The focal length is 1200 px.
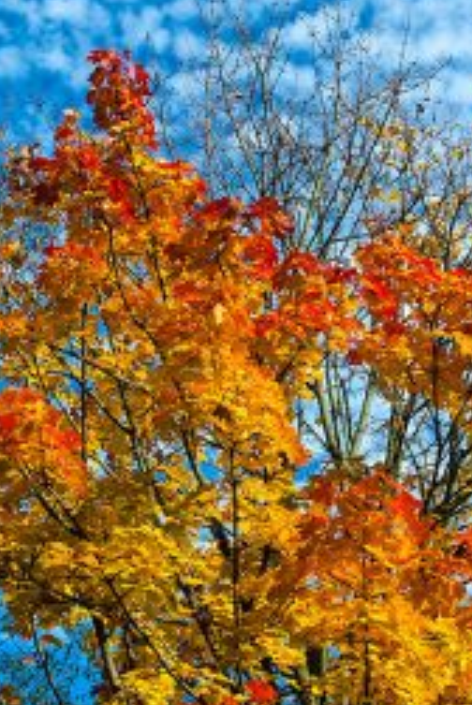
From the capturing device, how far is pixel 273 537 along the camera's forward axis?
22.2 feet

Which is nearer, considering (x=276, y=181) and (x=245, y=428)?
(x=245, y=428)

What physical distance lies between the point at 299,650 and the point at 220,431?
6.10 ft

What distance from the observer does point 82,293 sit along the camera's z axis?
24.0ft

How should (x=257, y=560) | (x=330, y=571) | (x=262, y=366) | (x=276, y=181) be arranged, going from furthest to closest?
(x=276, y=181), (x=257, y=560), (x=262, y=366), (x=330, y=571)

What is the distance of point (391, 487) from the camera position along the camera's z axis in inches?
256

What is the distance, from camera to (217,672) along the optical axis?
7233 mm

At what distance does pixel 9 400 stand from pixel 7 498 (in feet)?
1.85

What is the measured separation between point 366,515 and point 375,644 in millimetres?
793

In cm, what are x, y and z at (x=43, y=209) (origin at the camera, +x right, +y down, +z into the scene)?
(-118, -88, 744)

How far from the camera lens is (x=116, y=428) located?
8159mm

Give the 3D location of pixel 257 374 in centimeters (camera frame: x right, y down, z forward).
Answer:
(12, 12, 647)

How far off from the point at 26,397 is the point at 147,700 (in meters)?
2.27

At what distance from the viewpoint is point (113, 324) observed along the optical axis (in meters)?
7.73

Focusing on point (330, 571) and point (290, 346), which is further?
point (290, 346)

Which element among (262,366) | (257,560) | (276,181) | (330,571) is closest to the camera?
(330,571)

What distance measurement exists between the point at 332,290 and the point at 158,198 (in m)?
1.23

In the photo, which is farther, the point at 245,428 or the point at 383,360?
the point at 383,360

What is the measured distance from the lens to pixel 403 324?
7949 millimetres

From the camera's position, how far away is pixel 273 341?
22.9 feet

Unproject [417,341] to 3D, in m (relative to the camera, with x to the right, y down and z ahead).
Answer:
(1.20, -0.07, 7.86)

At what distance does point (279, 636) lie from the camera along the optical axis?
7.44 m

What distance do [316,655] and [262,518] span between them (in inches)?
154
